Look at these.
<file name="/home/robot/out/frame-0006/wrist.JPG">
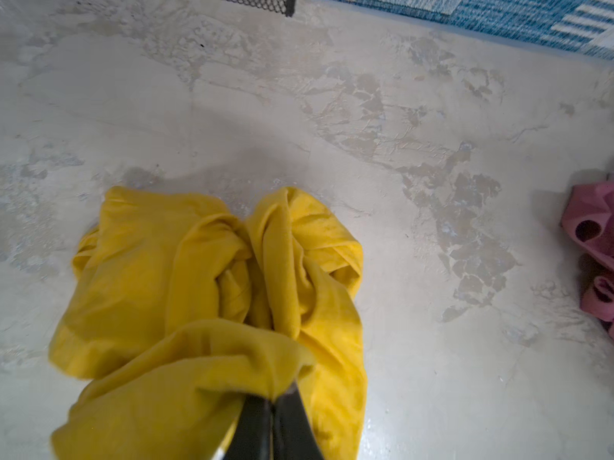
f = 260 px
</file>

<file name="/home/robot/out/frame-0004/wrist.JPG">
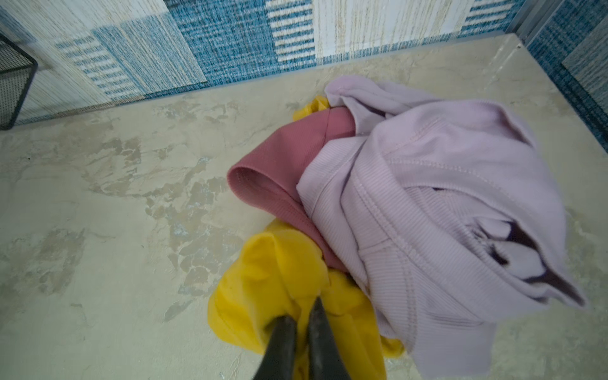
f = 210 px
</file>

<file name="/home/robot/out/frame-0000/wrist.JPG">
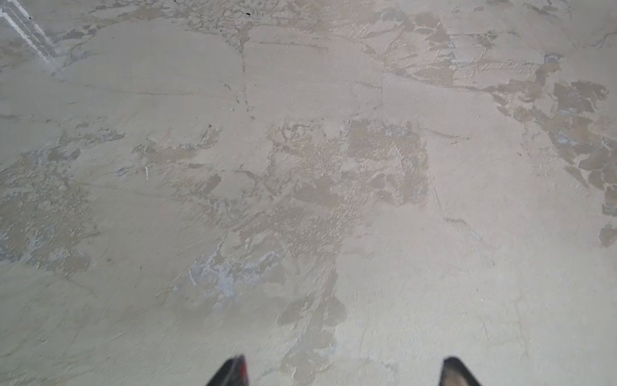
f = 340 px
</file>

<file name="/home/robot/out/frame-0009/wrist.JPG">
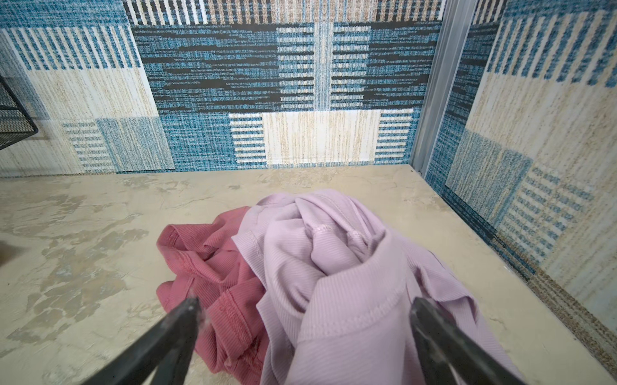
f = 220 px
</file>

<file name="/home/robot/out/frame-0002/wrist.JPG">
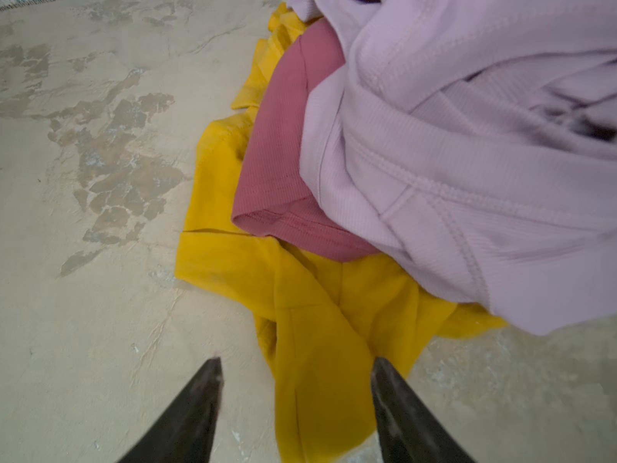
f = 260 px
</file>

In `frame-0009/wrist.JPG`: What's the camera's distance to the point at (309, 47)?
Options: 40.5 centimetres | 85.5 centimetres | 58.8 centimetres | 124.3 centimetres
40.5 centimetres

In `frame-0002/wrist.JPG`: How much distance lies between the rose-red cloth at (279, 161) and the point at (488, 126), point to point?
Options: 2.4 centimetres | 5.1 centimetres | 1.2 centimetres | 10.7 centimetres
10.7 centimetres

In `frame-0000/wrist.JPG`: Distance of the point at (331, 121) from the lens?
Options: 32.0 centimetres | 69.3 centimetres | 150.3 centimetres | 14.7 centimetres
32.0 centimetres

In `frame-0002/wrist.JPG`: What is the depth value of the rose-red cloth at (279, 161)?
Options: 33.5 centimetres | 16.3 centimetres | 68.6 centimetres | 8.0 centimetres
16.3 centimetres

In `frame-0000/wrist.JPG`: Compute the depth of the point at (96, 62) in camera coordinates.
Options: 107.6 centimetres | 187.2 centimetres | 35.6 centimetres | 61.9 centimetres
35.6 centimetres

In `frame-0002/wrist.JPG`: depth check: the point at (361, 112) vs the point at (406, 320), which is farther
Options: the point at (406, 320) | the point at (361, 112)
the point at (406, 320)

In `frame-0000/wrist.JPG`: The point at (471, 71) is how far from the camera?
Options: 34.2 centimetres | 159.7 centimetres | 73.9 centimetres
34.2 centimetres

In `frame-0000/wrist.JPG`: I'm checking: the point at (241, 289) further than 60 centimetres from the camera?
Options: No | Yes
No

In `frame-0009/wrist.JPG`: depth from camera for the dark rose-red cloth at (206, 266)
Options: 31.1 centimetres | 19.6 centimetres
19.6 centimetres

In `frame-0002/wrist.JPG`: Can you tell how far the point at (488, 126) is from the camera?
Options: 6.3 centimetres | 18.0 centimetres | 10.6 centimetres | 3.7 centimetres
10.6 centimetres

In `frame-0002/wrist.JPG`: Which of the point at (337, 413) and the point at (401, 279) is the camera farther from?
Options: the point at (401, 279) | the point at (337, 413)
the point at (401, 279)

